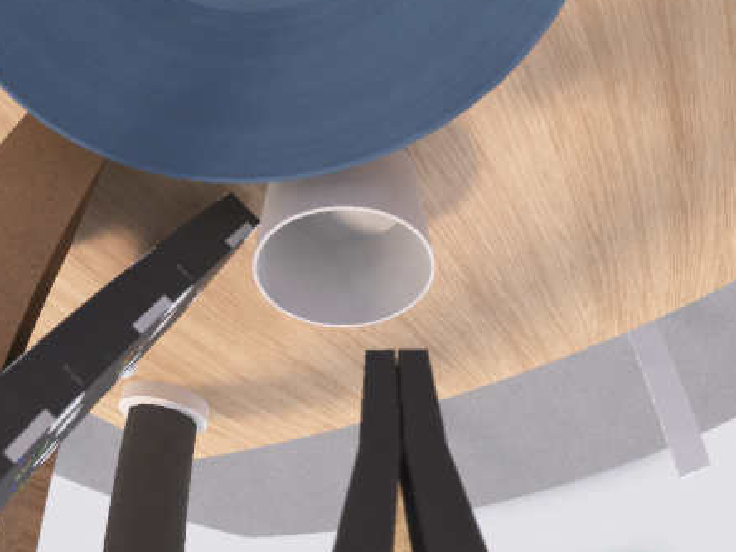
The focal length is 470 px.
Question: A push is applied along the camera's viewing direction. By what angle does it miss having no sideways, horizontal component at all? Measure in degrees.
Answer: 50

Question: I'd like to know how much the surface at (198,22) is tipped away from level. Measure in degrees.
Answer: 48

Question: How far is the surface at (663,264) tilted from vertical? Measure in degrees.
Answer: 90

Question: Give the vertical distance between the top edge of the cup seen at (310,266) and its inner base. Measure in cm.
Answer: 5.6

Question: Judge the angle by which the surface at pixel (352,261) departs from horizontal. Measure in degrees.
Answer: 89

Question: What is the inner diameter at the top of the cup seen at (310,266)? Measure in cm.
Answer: 7.4

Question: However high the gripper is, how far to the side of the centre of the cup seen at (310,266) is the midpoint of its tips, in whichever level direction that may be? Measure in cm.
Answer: 4.0

